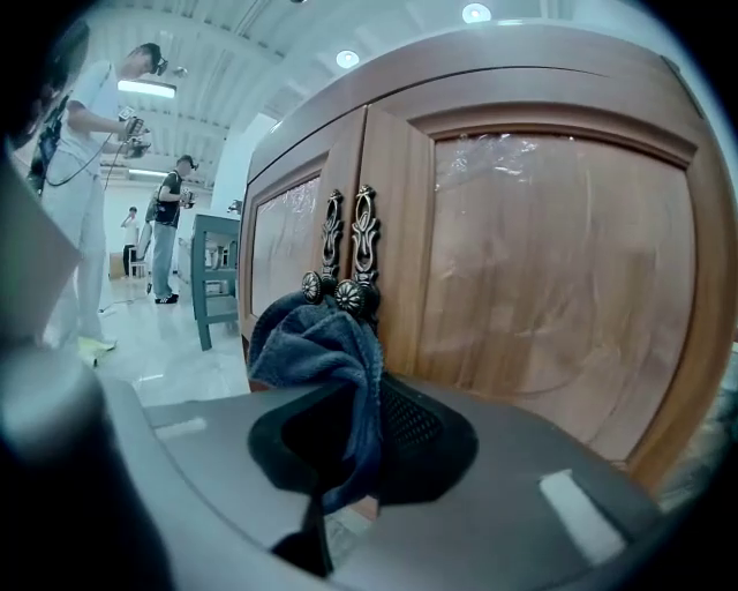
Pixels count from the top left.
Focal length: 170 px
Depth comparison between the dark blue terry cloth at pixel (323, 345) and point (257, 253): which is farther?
point (257, 253)
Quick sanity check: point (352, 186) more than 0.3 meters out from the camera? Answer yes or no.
no
